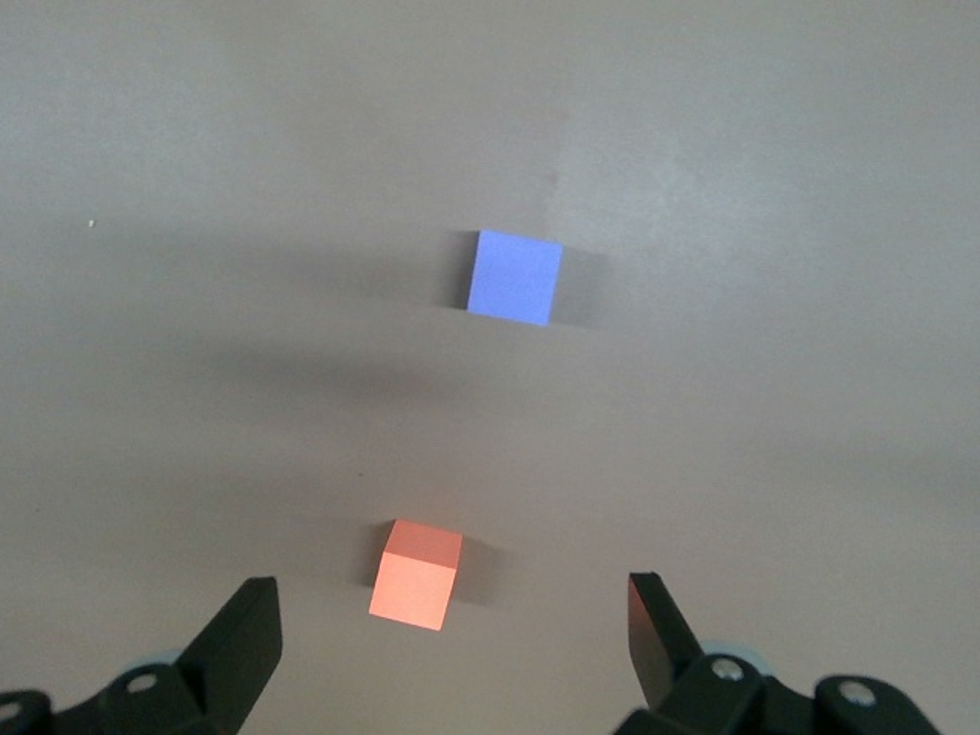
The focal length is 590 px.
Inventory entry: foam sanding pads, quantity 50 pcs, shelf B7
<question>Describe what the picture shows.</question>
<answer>A blue block and an orange block sit apart on a plain grey surface, with two black gripper fingers reaching in from the bottom corners.</answer>
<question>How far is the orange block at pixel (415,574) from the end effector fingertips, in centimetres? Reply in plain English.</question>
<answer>34.0 cm in a straight line.</answer>
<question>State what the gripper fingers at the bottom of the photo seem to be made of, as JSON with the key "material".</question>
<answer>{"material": "black plastic or metal"}</answer>
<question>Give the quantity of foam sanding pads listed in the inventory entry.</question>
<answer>The entry lists 50 pcs of foam sanding pads.</answer>
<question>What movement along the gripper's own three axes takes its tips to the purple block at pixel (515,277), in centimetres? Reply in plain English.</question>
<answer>Move the gripper 2.9 cm right, 9.5 cm up and 27.4 cm forward.</answer>
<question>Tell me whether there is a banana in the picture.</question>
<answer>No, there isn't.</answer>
